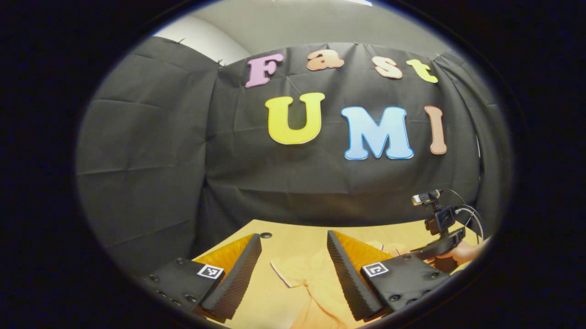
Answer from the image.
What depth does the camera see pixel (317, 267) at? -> 38 cm.
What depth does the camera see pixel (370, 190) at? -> 68 cm.
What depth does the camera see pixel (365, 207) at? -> 69 cm.
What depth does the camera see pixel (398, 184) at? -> 64 cm.
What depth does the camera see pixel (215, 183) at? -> 96 cm.
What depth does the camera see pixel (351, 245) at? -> 10 cm.
